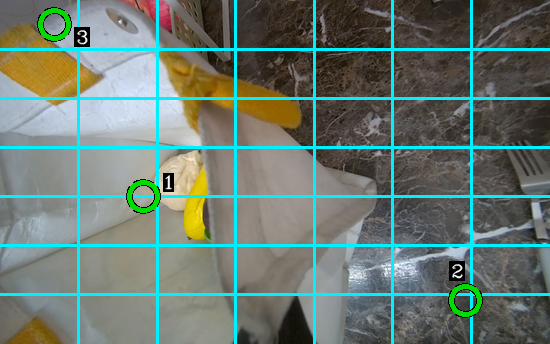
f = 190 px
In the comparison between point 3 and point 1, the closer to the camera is point 3.
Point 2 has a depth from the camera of 21.1 centimeters.
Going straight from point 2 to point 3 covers 38.3 centimeters.
